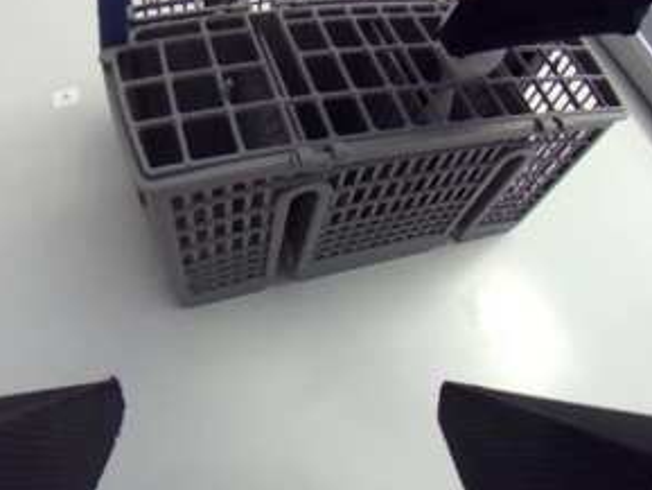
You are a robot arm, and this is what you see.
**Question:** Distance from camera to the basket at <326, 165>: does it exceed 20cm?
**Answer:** No

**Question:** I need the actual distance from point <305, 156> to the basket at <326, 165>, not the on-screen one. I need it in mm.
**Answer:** 9mm

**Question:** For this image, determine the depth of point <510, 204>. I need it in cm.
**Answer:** 27.1cm

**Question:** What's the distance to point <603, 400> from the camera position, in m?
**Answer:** 0.267m

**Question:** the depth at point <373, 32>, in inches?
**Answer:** 7.9in

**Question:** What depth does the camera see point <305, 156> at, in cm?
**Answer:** 15.5cm

